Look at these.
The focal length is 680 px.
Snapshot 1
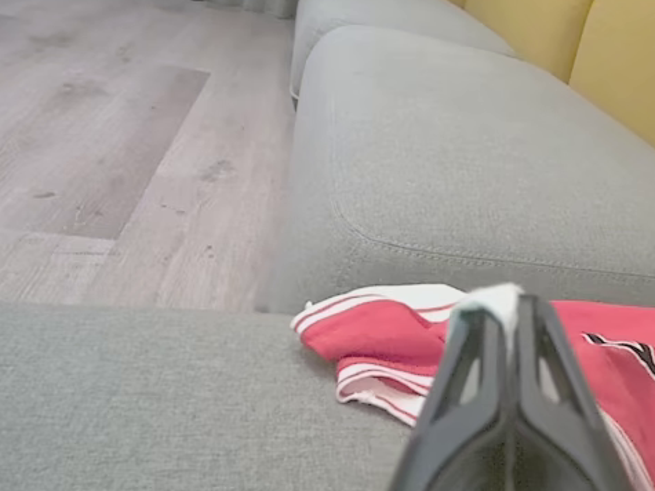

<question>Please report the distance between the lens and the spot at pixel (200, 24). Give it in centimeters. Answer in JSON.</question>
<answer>{"value_cm": 293.4}</answer>
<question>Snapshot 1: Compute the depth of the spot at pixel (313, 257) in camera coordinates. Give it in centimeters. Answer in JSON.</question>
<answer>{"value_cm": 62.8}</answer>
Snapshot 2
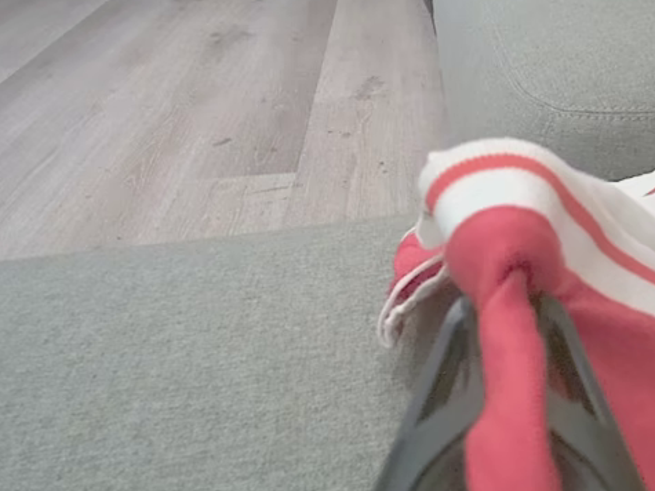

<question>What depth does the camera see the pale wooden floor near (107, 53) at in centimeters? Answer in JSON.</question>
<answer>{"value_cm": 185.7}</answer>
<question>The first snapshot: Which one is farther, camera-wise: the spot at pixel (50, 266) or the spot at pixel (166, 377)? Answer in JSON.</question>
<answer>{"value": "spot at pixel (50, 266)"}</answer>
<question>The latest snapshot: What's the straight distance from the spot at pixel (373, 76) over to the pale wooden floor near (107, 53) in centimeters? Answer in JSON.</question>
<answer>{"value_cm": 73.1}</answer>
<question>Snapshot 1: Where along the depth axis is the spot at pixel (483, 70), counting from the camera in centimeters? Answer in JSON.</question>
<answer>{"value_cm": 119.7}</answer>
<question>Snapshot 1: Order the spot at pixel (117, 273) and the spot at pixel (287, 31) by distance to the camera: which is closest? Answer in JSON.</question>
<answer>{"value": "spot at pixel (117, 273)"}</answer>
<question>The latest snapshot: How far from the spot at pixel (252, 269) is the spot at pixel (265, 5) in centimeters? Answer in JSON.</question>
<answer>{"value_cm": 196.0}</answer>
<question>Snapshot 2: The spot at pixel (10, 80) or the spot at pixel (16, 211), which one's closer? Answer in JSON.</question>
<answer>{"value": "spot at pixel (16, 211)"}</answer>
